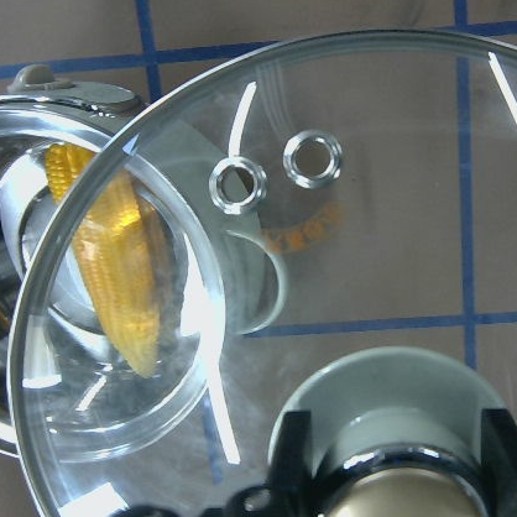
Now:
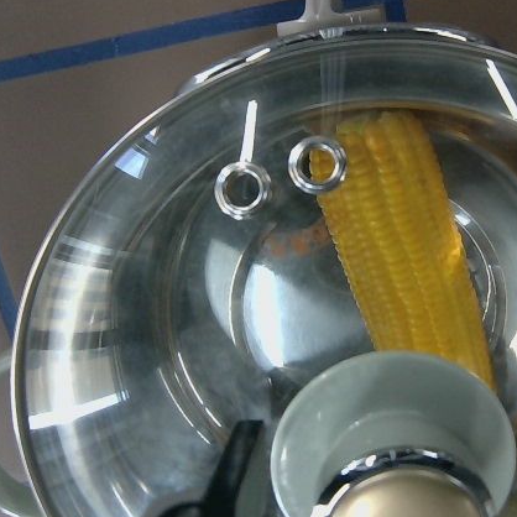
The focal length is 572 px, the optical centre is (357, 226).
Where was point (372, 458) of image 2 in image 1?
moved
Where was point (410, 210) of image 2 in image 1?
hidden
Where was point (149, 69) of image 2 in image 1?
out of view
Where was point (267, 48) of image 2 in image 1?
out of view
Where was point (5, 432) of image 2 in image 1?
out of view
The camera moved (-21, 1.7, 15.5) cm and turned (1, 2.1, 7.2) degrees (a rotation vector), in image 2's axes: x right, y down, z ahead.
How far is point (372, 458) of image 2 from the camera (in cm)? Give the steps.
Same point in image 1: it moved, so can't triangulate
Estimated depth ≈ 13.8 cm
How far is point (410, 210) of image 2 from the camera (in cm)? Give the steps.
Same point in image 1: hidden, so can't triangulate
Estimated depth ≈ 21.7 cm
